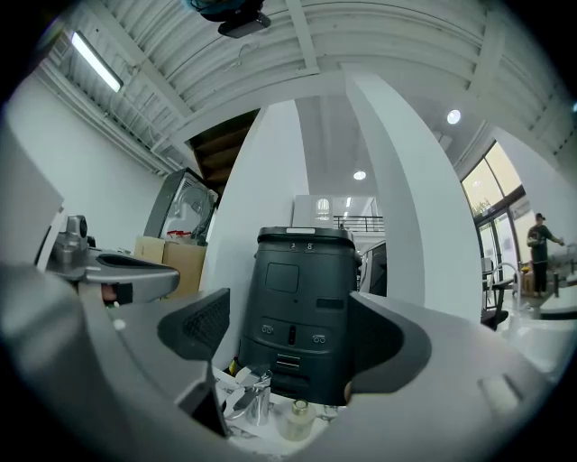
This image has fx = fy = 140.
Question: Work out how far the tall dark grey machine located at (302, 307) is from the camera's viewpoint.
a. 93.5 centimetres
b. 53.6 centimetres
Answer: b.

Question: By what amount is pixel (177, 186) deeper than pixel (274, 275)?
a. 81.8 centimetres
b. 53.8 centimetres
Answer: b.

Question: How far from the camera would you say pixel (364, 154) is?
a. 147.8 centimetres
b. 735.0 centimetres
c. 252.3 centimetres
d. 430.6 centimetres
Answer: d.

